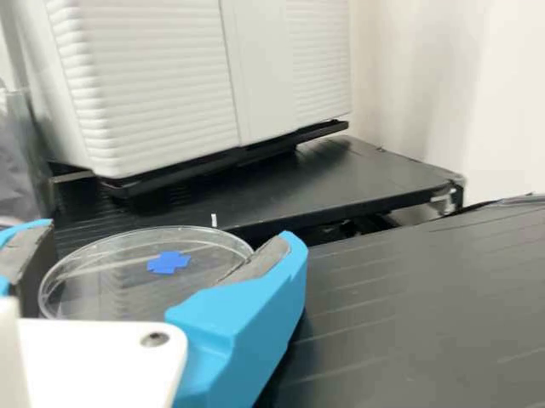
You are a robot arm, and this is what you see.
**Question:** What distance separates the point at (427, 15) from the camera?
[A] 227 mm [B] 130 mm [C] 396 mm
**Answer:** C

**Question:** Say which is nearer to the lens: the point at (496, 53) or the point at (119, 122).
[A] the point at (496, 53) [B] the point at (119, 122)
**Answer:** B

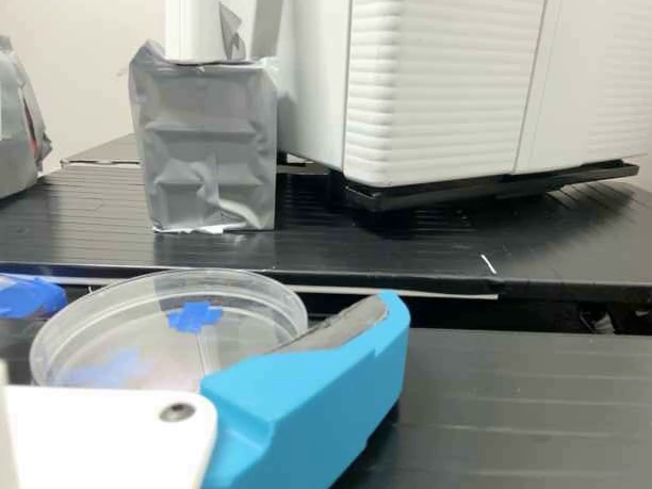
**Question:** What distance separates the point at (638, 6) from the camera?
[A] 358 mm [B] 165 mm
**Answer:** A

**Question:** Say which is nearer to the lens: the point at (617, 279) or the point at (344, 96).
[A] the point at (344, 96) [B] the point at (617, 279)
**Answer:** B

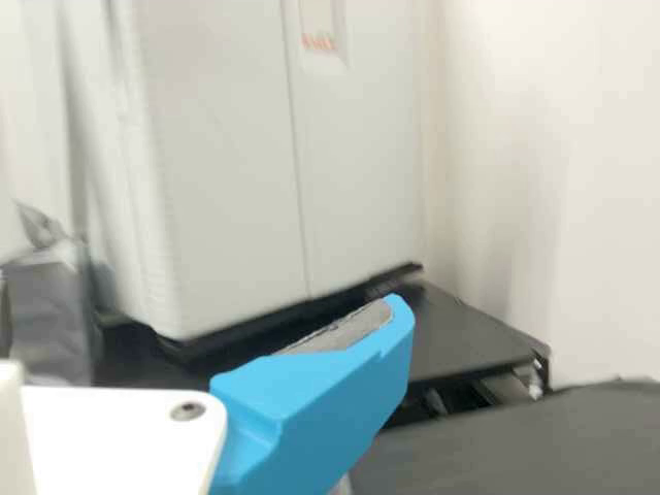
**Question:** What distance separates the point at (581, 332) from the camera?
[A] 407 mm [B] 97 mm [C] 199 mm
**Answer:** A

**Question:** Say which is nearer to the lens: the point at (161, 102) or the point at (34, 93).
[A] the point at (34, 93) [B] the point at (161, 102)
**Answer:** B

